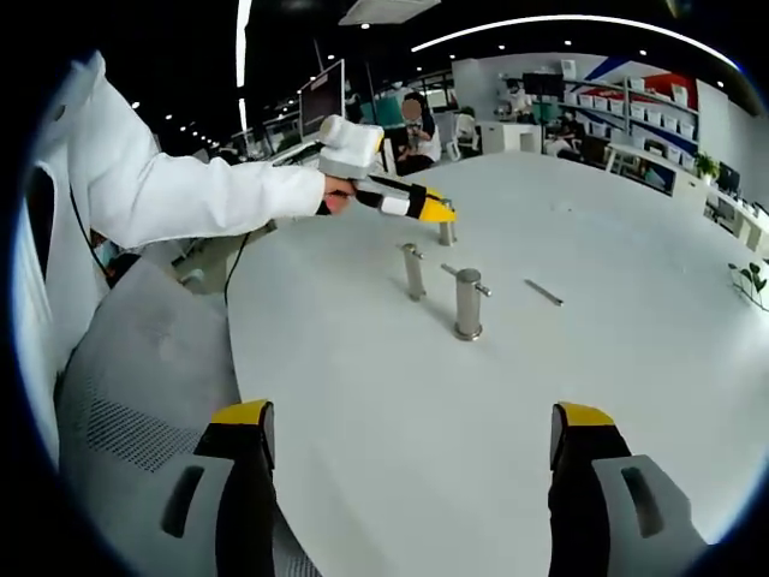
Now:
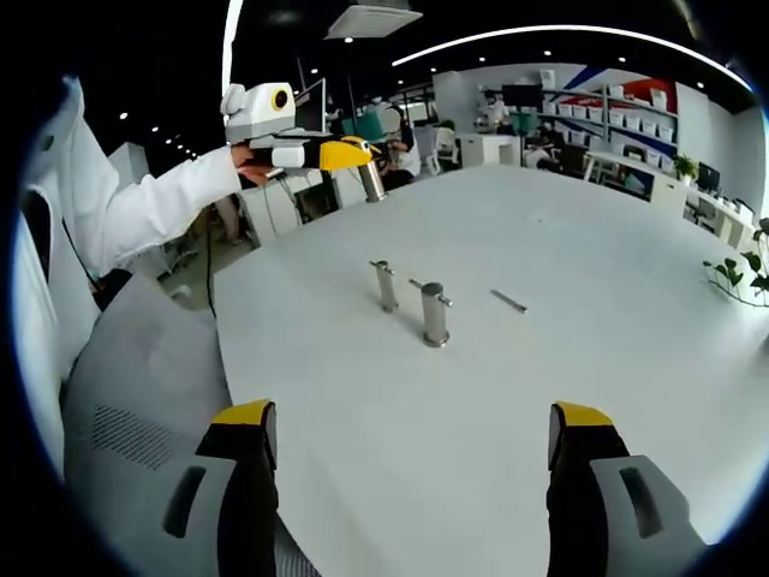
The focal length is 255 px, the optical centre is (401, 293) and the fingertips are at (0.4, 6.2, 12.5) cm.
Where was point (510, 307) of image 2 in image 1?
[546, 299]
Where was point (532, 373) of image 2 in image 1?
[568, 372]
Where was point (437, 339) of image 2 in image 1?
[469, 332]
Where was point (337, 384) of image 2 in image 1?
[357, 378]
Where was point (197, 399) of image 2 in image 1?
[204, 389]
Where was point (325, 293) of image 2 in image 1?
[347, 278]
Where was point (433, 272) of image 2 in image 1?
[463, 258]
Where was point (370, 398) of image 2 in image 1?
[395, 395]
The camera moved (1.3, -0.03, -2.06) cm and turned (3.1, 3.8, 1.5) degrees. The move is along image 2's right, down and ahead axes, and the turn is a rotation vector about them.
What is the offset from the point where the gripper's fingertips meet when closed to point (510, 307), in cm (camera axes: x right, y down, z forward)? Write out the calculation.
Match in image 1: (546, 299)
Lens distortion: too large to triangulate
Depth by eye ≈ 27.4 cm
Right of the camera ≈ 12.5 cm
Down from the camera ≈ 1.6 cm
Offset = (right, down, depth) - fingertips = (12.5, 1.6, 27.4) - (0.4, 6.2, 12.5) = (12.1, -4.6, 14.9) cm
Between the fingers? no
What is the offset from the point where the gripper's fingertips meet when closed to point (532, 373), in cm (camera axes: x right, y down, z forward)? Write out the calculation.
Match in image 1: (568, 372)
Lens distortion: too large to triangulate
Depth by eye ≈ 20.1 cm
Right of the camera ≈ 11.9 cm
Down from the camera ≈ 7.2 cm
Offset = (right, down, depth) - fingertips = (11.9, 7.2, 20.1) - (0.4, 6.2, 12.5) = (11.5, 1.0, 7.6) cm
Between the fingers? no
